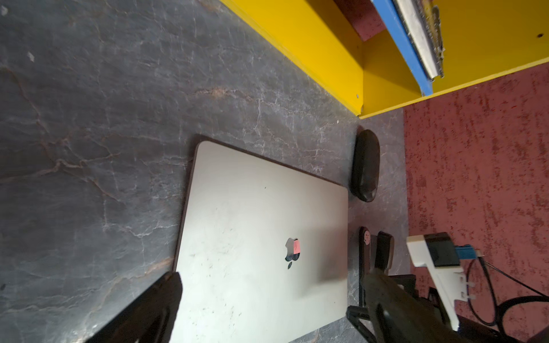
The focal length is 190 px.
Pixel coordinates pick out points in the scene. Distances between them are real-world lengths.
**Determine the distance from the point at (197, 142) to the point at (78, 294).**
147 mm

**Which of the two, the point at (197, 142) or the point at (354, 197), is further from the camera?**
The point at (354, 197)

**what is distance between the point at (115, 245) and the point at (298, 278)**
221 mm

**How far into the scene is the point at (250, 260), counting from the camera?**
227 mm

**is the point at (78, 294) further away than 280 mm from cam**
No

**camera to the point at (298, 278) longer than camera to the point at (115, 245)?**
Yes

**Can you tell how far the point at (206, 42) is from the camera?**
229 mm

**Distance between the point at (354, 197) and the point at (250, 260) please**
291 mm

